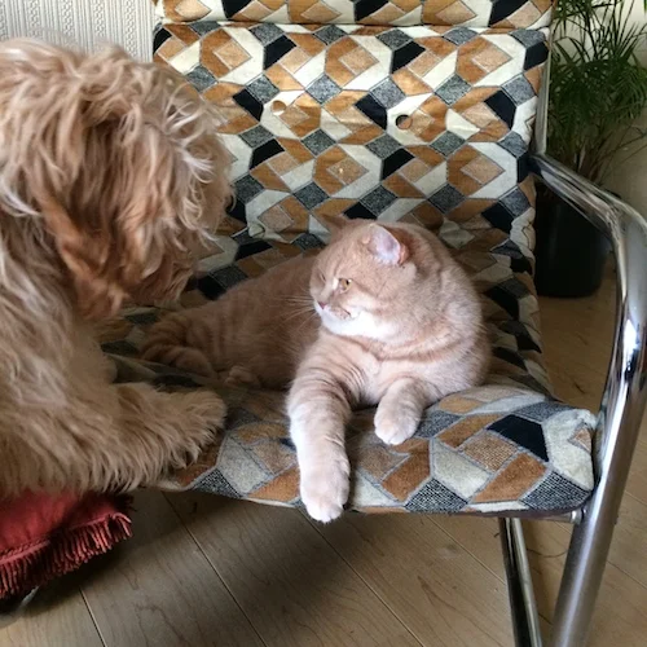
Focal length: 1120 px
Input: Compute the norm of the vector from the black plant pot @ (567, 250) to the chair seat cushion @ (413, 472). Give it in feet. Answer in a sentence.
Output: The black plant pot @ (567, 250) and the chair seat cushion @ (413, 472) sit about 3.7 feet from each other.
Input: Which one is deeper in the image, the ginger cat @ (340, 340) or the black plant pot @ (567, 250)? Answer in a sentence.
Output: Between the black plant pot @ (567, 250) and the ginger cat @ (340, 340), the greater distance from the camera belongs to the black plant pot.
